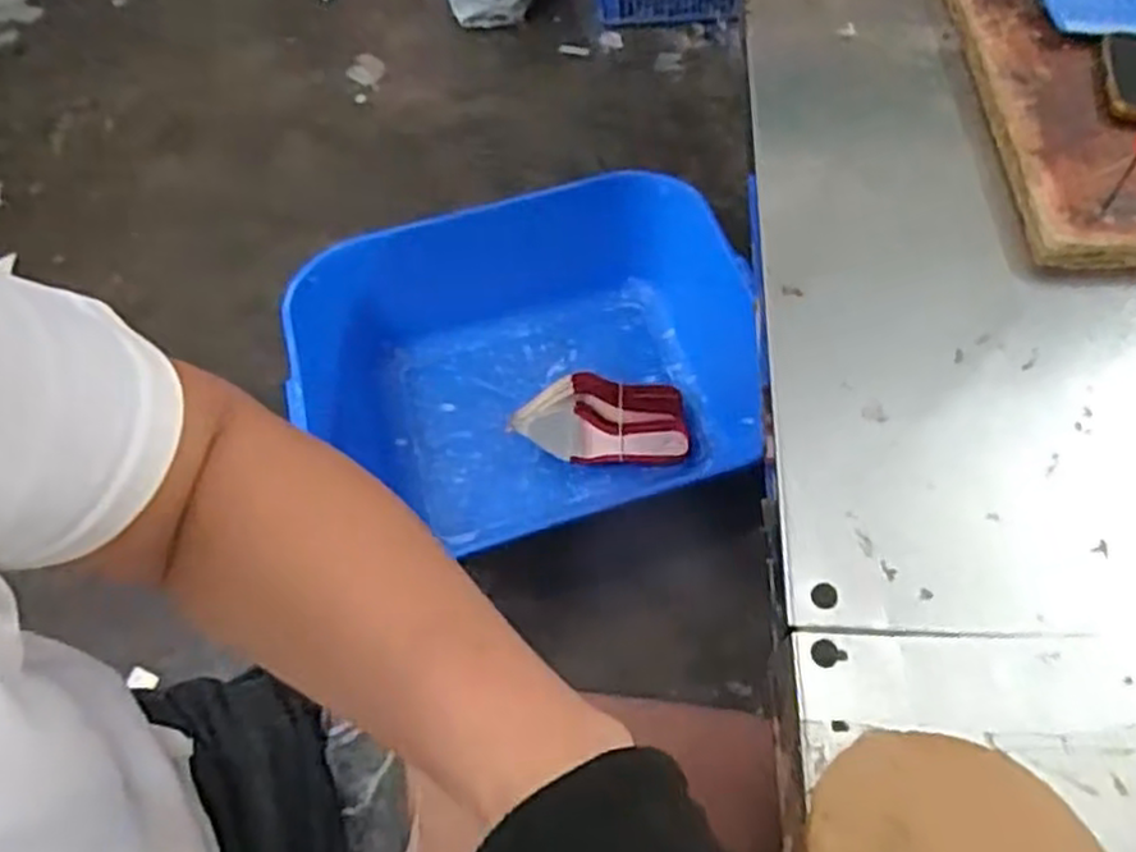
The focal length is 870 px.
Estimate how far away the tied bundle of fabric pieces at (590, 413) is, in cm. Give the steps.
Edge pixels: (512, 416), (691, 436)
Real span ≈ 24.5 cm
Apparent span = √((691 − 512)² + (436 − 416)²) = 180 px
Distance from the camera = focal length × real span ÷ apparent span = 870 × 24.5 ÷ 180 = 118.4 cm
